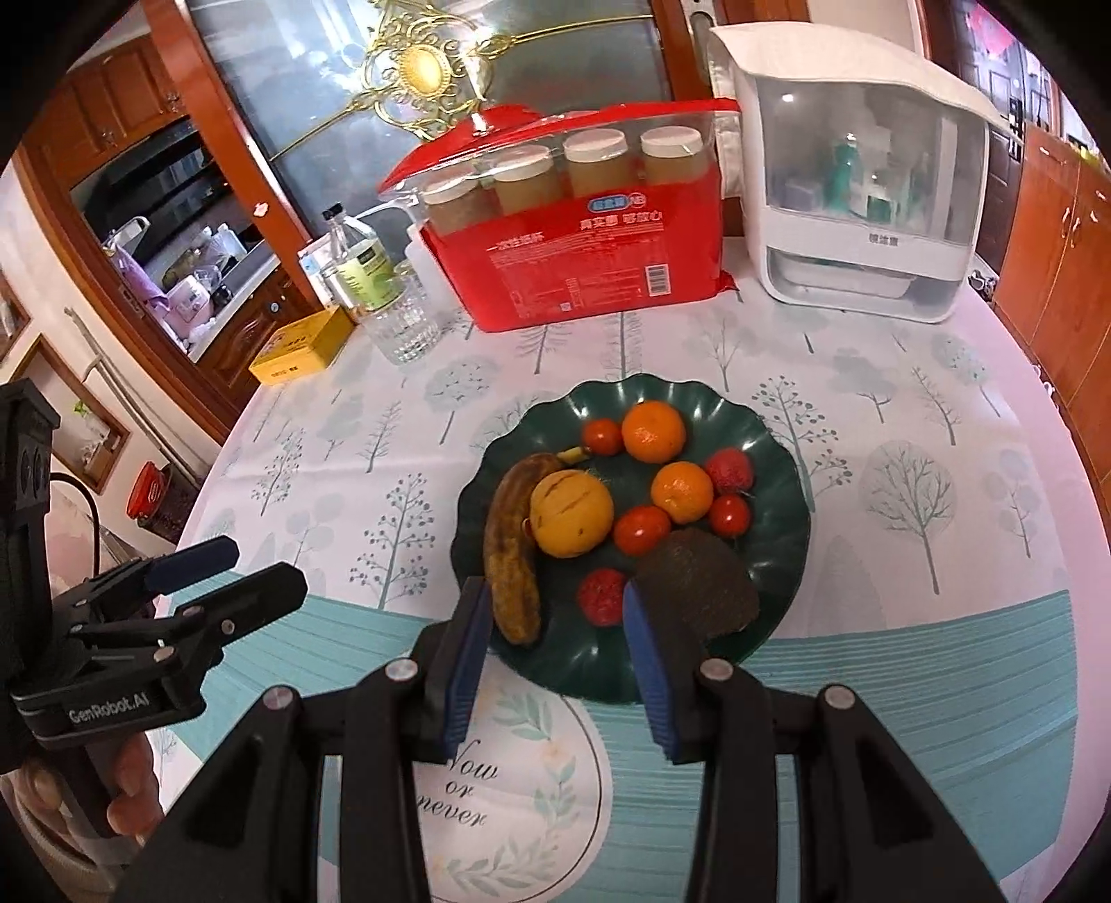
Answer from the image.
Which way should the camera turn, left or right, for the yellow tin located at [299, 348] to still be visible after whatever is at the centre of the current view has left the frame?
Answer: Left.
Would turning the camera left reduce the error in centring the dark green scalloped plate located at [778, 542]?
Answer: No.
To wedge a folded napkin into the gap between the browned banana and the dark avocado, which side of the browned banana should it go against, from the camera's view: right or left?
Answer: Right.
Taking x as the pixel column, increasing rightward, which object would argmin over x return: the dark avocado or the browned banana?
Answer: The browned banana.
